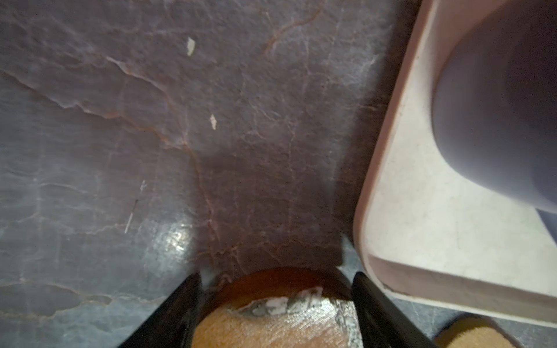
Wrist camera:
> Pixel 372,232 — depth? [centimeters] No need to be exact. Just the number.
10
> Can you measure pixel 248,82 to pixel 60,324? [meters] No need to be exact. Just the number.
0.14
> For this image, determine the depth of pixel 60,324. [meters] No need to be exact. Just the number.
0.09
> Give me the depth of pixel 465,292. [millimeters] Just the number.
109
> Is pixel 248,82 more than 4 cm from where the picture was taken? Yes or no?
Yes
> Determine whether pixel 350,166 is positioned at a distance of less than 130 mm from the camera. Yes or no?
Yes
